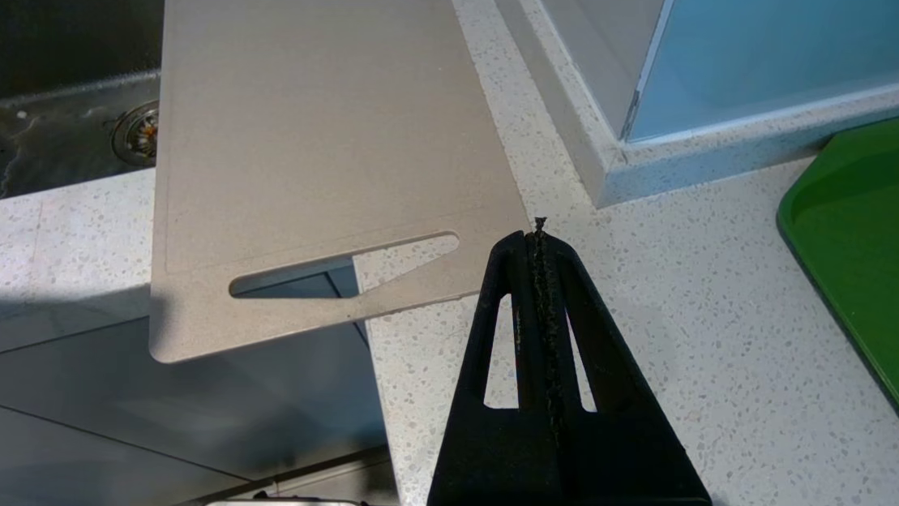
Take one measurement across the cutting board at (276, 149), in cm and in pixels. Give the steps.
True span: about 24.8 cm
Endpoints: (156, 177), (485, 102)
Span in the image = sqrt((485 - 156)^2 + (177 - 102)^2) = 337 px
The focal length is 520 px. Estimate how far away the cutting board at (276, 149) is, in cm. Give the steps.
Distance from the camera = focal length * true span / span in the image = 520 * 24.8 / 337 = 38.3 cm
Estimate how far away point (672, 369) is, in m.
0.305
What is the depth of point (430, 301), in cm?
32.7
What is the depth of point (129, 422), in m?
0.557
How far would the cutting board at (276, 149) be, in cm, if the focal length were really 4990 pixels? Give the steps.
Distance from the camera = focal length * true span / span in the image = 4990 * 24.8 / 337 = 367.2 cm
